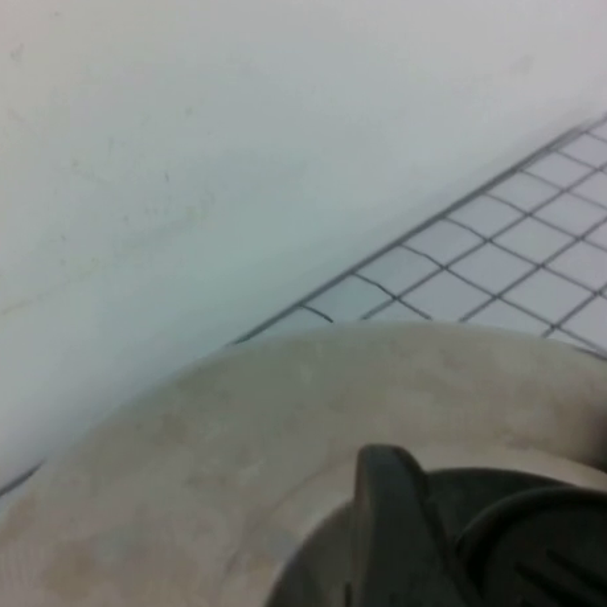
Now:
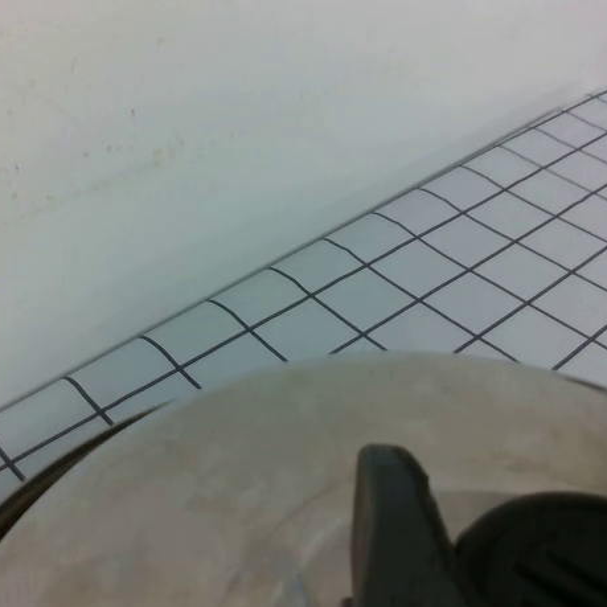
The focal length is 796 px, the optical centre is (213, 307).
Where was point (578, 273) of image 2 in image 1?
[604, 294]
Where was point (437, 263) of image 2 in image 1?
[464, 292]
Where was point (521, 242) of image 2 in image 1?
[547, 266]
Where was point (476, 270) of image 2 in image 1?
[504, 297]
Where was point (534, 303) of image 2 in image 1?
[563, 326]
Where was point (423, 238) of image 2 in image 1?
[450, 268]
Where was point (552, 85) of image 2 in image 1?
[568, 107]
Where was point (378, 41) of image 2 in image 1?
[393, 87]
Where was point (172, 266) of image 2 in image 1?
[209, 312]
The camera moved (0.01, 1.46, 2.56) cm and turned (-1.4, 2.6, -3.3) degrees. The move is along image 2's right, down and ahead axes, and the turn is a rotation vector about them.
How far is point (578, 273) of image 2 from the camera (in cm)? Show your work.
In image 1: (604, 294)
Lens distortion: small
With the camera's turn undone = (604, 294) rotated by (1.4, -2.6, 3.3) degrees = (561, 296)
Parallax in y = 296 − 273 = 23 px
Pixels from centre = 296 − 307 = -11 px
Depth = (focal length × move down − pixels from centre × move ahead) ÷ parallax = (796 × 1.46 − (-11) × 2.56) ÷ 23 = (1162.16 − (-28.16)) ÷ 23 = 1190.32 ÷ 23 = 51.8 cm
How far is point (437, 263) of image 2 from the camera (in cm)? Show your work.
In image 1: (464, 292)
Lens distortion: small
With the camera's turn undone = (464, 292) rotated by (1.4, -2.6, 3.3) degrees = (426, 286)
Parallax in y = 286 − 263 = 23 px
Pixels from centre = 286 − 307 = -21 px
Depth = (focal length × move down − pixels from centre × move ahead) ÷ parallax = (796 × 1.46 − (-21) × 2.56) ÷ 23 = (1162.16 − (-53.76)) ÷ 23 = 1215.92 ÷ 23 = 52.9 cm
